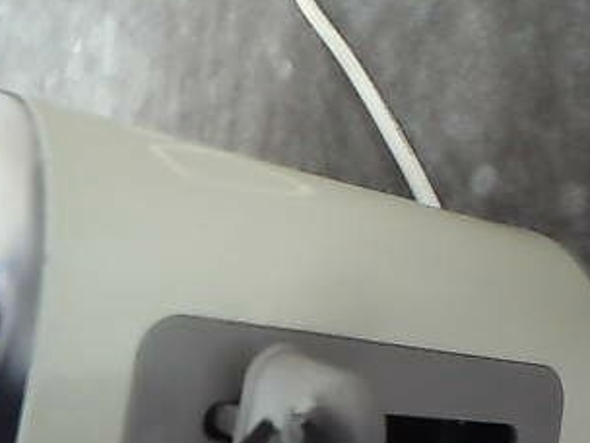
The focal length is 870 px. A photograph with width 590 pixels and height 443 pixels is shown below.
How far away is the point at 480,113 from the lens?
0.31 metres

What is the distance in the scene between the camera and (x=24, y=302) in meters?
0.14

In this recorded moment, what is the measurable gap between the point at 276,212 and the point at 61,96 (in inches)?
21.89

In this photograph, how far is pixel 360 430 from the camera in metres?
0.14

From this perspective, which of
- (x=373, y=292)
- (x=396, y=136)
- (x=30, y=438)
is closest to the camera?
(x=30, y=438)

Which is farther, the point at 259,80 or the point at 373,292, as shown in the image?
the point at 259,80

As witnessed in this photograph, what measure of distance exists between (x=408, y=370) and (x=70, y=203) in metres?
0.08

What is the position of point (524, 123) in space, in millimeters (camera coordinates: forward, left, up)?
(293, -76, 33)

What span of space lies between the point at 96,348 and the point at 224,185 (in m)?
0.04

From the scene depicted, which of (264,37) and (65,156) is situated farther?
(264,37)

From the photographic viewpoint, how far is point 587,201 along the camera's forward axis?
10.46 inches

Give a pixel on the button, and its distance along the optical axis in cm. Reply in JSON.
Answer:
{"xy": [290, 385], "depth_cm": 14.6}

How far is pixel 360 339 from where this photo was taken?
6.84 inches

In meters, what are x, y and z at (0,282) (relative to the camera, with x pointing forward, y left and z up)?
(0.139, 0.047, -0.010)

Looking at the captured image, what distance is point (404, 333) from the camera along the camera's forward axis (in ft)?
0.59

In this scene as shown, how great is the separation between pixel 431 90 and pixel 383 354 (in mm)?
180

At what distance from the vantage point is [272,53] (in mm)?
438

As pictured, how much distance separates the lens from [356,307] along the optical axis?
0.577 feet
